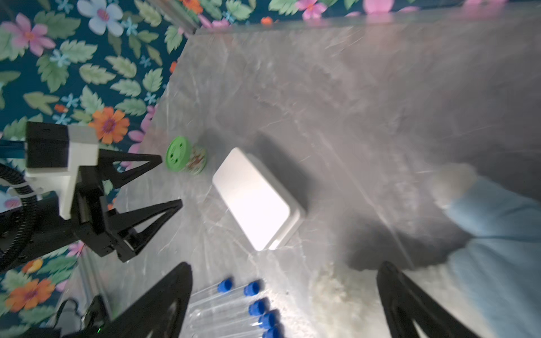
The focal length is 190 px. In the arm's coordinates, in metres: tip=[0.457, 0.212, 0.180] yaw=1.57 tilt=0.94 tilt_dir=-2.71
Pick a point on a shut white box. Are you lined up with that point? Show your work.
Shut white box: pixel (254, 198)
Where the gripper would land if it went straight down: (348, 254)
Offset right in the image: about -0.102 m
Offset up in the image: about 0.062 m
Image right, in the arm's axes = (cos(yaw), sin(yaw)) = (cos(1.57), sin(1.57)) = (0.001, 1.000)
Image up, in the arm's axes = (-sin(yaw), cos(yaw)) = (-1.000, 0.001)
Move = offset right * image right + offset up * image up = -0.102 * (0.001, 1.000) + 0.062 * (-1.000, 0.001) = (-0.062, -0.102) m
Target = tip + move = (0.457, 0.212) + (-0.062, -0.102) = (0.395, 0.110) m
Distance to move = sqrt((-0.062)^2 + (-0.102)^2) = 0.119 m
Lined up (within 0.02 m)? 0.119 >= 0.02, so no
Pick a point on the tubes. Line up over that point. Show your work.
Tubes: pixel (216, 310)
Where the gripper would land if it went straight down: (348, 254)
Offset right in the image: about -0.213 m
Offset up in the image: about -0.085 m
Image right, in the arm's axes = (cos(yaw), sin(yaw)) = (cos(1.57), sin(1.57)) = (0.001, 1.000)
Image up, in the arm's axes = (-sin(yaw), cos(yaw)) = (-1.000, 0.001)
Move = offset right * image right + offset up * image up = -0.213 * (0.001, 1.000) + (-0.085) * (-1.000, 0.001) = (0.085, -0.213) m
Target = tip + move = (0.457, 0.212) + (0.085, -0.213) = (0.542, -0.001) m
Distance to move = sqrt(0.085^2 + (-0.213)^2) = 0.229 m
Lined up before the move (within 0.02 m)? 0.229 >= 0.02, so no
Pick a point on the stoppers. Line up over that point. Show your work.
Stoppers: pixel (253, 288)
Where the gripper would land if it went straight down: (348, 254)
Offset right in the image: about -0.134 m
Offset up in the image: about -0.046 m
Image right, in the arm's axes = (cos(yaw), sin(yaw)) = (cos(1.57), sin(1.57)) = (0.001, 1.000)
Image up, in the arm's axes = (-sin(yaw), cos(yaw)) = (-1.000, 0.001)
Move = offset right * image right + offset up * image up = -0.134 * (0.001, 1.000) + (-0.046) * (-1.000, 0.001) = (0.046, -0.134) m
Target = tip + move = (0.457, 0.212) + (0.046, -0.134) = (0.503, 0.078) m
Distance to move = sqrt(0.046^2 + (-0.134)^2) = 0.142 m
Lined up before the move (within 0.02 m)? 0.142 >= 0.02, so no
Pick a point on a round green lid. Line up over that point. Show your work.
Round green lid: pixel (177, 153)
Where the gripper would land if it went straight down: (348, 254)
Offset right in the image: about -0.302 m
Offset up in the image: about 0.164 m
Image right, in the arm's axes = (cos(yaw), sin(yaw)) = (cos(1.57), sin(1.57)) = (0.001, 1.000)
Image up, in the arm's axes = (-sin(yaw), cos(yaw)) = (-1.000, 0.001)
Move = offset right * image right + offset up * image up = -0.302 * (0.001, 1.000) + 0.164 * (-1.000, 0.001) = (-0.164, -0.302) m
Target = tip + move = (0.457, 0.212) + (-0.164, -0.302) = (0.293, -0.090) m
Distance to move = sqrt((-0.164)^2 + (-0.302)^2) = 0.344 m
Lined up before the move (within 0.02 m)? 0.344 >= 0.02, so no
